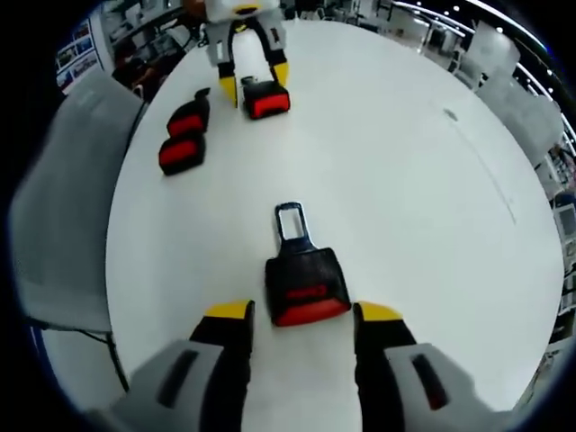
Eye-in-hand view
**Question:** the depth at pixel 260,315, in millimeters?
**Answer:** Maybe 127 millimetres.

**Question:** In this picture, how far from the camera is pixel 330,75, in millimeters?
**Answer:** About 278 millimetres.

**Question:** Please identify which of pixel 297,86 and pixel 233,290 is nearest the camera.
**Answer:** That would be pixel 233,290.

